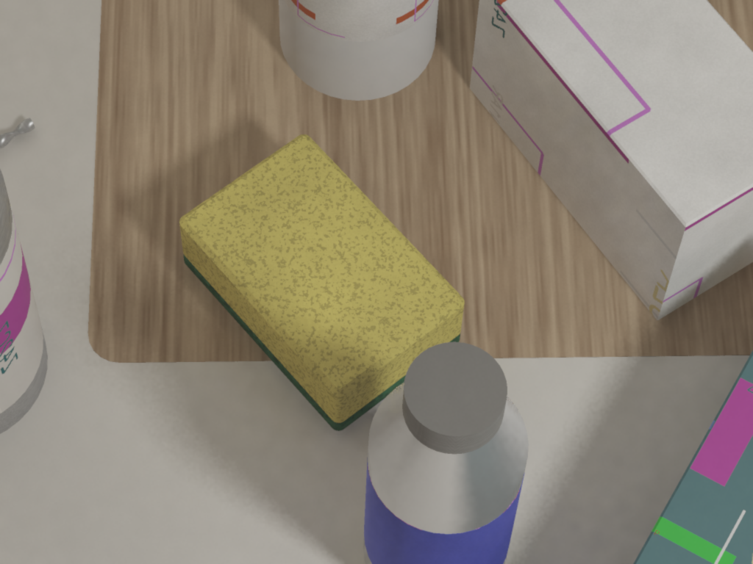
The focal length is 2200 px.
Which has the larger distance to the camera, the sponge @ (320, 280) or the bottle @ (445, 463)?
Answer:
The sponge lies farther out.
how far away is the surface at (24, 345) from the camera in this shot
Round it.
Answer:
About 74 centimetres.
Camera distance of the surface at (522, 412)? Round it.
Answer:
Looks like 77 centimetres.
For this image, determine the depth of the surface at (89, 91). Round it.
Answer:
I'd say 83 centimetres.
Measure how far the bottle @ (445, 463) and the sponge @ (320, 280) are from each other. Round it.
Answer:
That's roughly 13 centimetres.
